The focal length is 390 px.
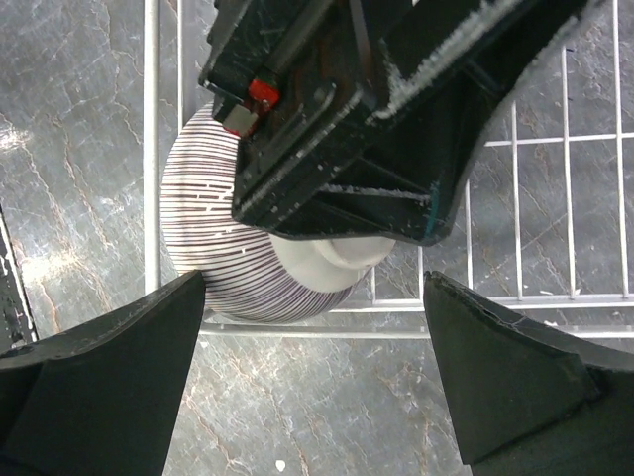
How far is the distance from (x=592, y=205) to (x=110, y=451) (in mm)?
280

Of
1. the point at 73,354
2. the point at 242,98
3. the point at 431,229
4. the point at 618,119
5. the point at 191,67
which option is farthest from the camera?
the point at 191,67

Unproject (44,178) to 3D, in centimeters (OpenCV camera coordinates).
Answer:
(-20.7, -4.6, 29.0)

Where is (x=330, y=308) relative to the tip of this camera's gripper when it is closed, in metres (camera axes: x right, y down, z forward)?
(0.008, 0.013, 0.015)

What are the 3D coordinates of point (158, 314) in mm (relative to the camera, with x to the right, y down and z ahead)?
(-44, 21, 107)

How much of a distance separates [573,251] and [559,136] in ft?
0.243

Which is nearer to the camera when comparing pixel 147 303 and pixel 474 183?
pixel 147 303

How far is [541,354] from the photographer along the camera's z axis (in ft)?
0.240

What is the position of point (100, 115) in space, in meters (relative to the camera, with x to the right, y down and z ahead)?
(-0.161, -0.092, 0.286)

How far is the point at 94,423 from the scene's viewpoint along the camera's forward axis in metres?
0.076

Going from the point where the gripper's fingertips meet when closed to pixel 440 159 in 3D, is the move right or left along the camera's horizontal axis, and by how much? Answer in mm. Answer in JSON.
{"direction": "right", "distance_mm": 36}

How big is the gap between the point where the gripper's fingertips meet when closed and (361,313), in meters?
0.119

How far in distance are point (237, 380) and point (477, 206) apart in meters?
0.201

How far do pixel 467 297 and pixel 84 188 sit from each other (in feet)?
0.927

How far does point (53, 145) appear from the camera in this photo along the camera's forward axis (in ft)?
0.950

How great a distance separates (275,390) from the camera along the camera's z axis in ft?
0.869

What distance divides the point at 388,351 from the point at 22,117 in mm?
323

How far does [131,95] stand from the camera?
283mm

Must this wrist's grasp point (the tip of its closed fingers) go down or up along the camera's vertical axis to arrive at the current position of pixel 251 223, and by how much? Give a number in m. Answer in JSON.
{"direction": "up", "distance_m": 0.021}

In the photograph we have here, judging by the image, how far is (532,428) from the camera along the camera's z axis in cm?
7.5

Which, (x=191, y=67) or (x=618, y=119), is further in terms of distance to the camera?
(x=191, y=67)

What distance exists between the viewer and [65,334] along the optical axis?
87mm

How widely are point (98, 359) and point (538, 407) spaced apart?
0.087 metres

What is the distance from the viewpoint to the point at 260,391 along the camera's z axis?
0.266 metres

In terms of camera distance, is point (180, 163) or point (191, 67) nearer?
point (180, 163)

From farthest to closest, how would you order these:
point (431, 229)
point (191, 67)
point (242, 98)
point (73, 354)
1. point (191, 67)
2. point (431, 229)
3. point (242, 98)
4. point (73, 354)

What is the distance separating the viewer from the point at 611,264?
241mm
